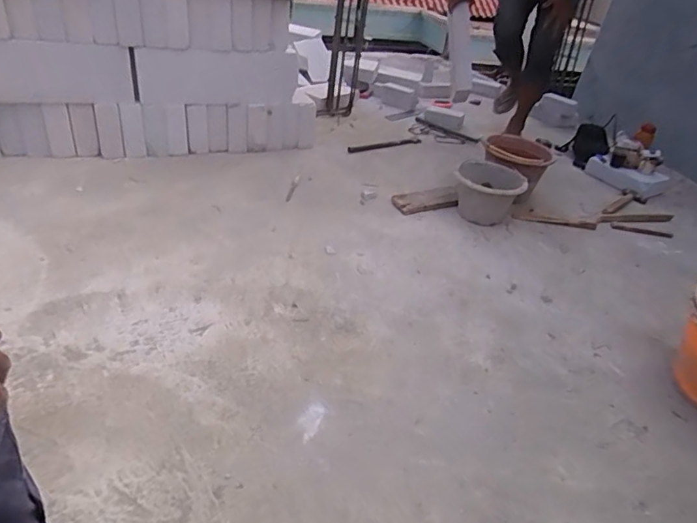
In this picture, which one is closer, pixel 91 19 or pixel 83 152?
pixel 91 19

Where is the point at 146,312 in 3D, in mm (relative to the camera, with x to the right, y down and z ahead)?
(-472, 119, 1229)

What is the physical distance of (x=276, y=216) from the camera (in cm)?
165.2

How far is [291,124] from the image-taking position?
6.743 ft

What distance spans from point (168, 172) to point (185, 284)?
26.10 inches

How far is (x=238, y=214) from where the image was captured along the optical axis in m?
1.651

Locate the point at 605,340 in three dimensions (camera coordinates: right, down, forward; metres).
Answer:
(0.655, 0.200, 1.245)

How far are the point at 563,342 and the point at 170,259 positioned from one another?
1.043 meters

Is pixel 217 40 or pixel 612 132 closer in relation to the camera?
pixel 217 40

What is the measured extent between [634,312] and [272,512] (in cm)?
109.5

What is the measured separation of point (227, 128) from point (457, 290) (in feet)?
3.651

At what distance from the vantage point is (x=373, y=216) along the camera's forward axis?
5.561 feet

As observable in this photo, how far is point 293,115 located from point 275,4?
1.353 feet

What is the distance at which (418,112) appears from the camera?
8.257 feet

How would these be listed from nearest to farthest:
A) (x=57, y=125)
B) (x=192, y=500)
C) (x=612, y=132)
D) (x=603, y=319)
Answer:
(x=192, y=500) → (x=603, y=319) → (x=57, y=125) → (x=612, y=132)

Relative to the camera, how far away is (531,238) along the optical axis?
1.633 m

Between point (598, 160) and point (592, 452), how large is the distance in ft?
4.712

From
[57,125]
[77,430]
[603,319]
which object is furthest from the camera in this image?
[57,125]

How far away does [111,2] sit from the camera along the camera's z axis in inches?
63.00

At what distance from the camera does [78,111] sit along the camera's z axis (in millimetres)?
1747

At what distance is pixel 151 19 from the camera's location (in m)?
1.666

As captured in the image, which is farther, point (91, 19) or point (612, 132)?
point (612, 132)

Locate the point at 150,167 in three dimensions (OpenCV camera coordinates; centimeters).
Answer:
(-69.3, -33.3, 184.7)
